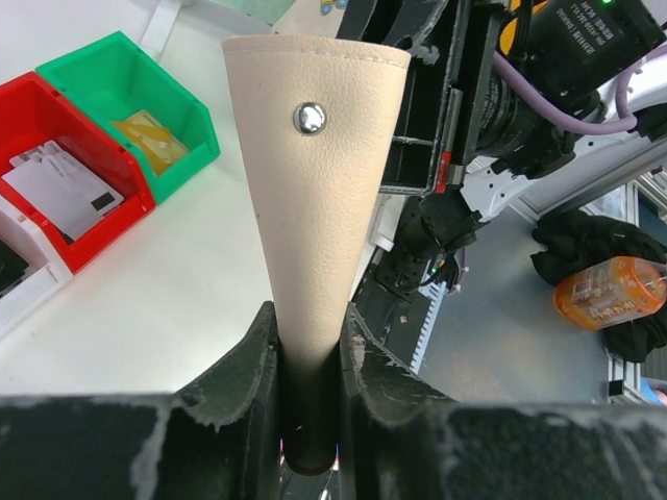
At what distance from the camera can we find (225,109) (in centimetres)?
65.8

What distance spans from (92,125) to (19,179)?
0.095m

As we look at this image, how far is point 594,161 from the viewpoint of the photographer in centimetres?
82.5

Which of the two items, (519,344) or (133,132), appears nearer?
(133,132)

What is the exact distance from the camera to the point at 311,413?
114 millimetres

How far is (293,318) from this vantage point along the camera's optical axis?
107mm

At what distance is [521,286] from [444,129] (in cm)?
68.8

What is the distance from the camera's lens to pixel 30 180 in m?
0.462

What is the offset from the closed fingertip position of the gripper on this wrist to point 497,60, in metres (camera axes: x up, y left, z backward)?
(0.118, -0.093, -0.089)

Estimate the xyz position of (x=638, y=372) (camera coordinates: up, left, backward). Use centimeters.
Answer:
(-23.5, -58.4, -87.9)

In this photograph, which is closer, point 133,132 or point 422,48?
point 422,48

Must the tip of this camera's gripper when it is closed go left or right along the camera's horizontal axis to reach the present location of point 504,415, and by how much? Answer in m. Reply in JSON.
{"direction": "right", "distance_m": 0.020}

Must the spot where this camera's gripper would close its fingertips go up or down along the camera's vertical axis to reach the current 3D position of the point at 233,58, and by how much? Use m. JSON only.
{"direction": "up", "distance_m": 0.059}

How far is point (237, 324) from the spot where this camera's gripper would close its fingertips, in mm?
405

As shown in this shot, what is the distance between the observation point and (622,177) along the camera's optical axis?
821mm

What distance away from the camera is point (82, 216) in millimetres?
476

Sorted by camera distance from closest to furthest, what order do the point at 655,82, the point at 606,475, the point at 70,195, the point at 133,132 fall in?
the point at 606,475
the point at 655,82
the point at 70,195
the point at 133,132

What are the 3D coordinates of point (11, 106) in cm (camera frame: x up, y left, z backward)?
(14.9, 33.4, -45.2)

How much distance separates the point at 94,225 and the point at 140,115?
0.181 meters

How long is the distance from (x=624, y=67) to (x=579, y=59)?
0.025 metres

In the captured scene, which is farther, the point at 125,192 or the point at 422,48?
the point at 125,192

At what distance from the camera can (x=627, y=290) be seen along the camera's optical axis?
737 mm

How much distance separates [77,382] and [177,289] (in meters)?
0.140

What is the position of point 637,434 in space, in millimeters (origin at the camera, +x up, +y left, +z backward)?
(-13, -22, -33)

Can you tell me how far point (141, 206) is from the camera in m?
0.498

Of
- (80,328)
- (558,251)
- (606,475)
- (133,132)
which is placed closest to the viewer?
(606,475)

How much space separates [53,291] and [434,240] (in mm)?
482
